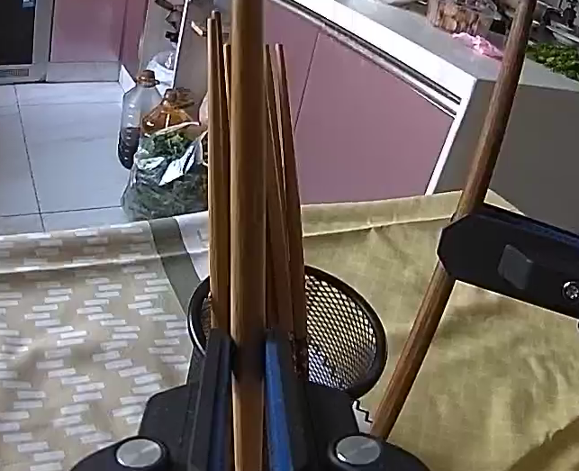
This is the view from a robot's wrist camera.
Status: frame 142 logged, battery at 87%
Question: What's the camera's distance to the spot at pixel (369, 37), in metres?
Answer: About 0.944 metres.

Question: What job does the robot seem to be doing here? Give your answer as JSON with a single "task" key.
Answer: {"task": "handling chopsticks at a black mesh holder, probably putting them in or taking them out"}

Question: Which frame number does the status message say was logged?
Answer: Frame 142

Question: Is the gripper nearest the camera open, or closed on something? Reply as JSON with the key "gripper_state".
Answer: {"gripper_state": "closed on something"}

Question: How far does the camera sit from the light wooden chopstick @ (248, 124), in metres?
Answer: That's 0.116 metres.

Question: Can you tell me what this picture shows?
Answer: A gripper holds a wooden stick in front of a black mesh holder with chopsticks in it, on a cloth-covered table in a kitchen with pink cabinets, while a second gripper on the right holds another stick.

